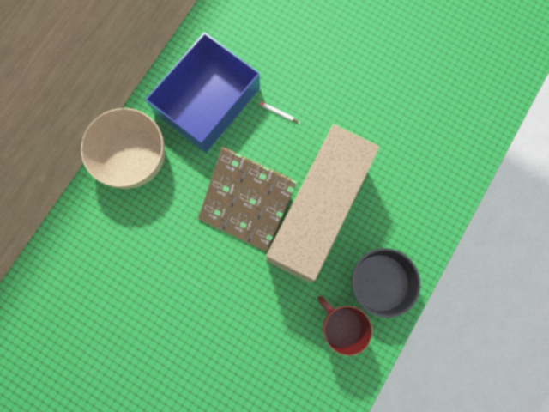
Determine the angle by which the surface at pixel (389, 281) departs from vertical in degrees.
About 90 deg.

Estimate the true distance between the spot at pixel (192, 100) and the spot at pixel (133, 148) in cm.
About 14.5 cm.

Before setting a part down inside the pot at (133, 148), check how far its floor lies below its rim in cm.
About 6.3 cm.

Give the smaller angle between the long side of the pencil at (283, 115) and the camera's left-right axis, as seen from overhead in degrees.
About 27 deg.

